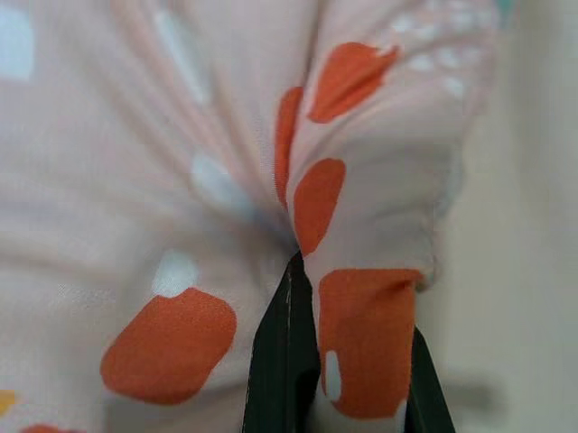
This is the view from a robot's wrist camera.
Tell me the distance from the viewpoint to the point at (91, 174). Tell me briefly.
3.2 in from the camera.
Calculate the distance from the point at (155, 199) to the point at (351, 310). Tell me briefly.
Around 2.1 in, point to point.
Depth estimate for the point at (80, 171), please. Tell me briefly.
About 3.2 in from the camera.
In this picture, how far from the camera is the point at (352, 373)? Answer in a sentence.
I'd say 2.4 in.
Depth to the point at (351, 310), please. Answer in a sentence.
It's roughly 2.5 in from the lens.
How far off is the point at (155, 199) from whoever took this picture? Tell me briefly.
Maybe 3.4 in.
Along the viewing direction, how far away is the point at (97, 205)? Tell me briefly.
Depth: 3.2 in.
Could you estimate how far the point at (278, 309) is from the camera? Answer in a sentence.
It's roughly 2.8 in from the lens.
